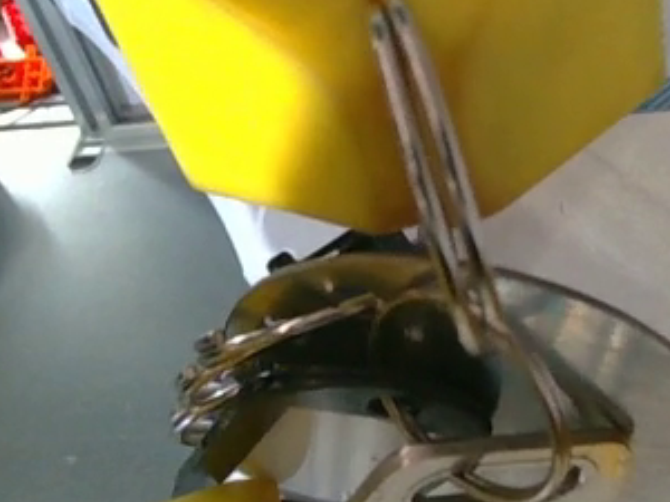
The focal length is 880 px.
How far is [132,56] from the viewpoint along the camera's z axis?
0.075 m

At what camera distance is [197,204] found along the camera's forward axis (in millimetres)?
693

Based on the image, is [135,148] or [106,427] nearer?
[106,427]

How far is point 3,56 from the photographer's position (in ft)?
2.800

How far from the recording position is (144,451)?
55.5 cm

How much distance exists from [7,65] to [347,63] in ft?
2.792

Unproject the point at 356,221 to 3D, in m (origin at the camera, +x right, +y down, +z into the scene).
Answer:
(0.002, -0.002, 0.068)

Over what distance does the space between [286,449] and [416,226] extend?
0.036 m

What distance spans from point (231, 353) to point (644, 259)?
21.26 inches

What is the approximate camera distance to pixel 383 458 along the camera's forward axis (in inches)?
3.34

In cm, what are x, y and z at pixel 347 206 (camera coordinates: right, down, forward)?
(0.1, -0.3, 6.7)

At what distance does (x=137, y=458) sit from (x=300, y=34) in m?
0.525

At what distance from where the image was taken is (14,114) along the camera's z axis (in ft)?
2.680

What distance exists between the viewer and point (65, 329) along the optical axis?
63.2 cm

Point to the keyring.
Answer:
(434,181)

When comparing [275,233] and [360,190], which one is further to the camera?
[275,233]

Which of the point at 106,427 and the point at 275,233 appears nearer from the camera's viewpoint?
the point at 275,233

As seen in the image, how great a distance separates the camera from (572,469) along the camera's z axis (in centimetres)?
8.0

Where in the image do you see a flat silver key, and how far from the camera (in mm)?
(499, 471), 81 mm
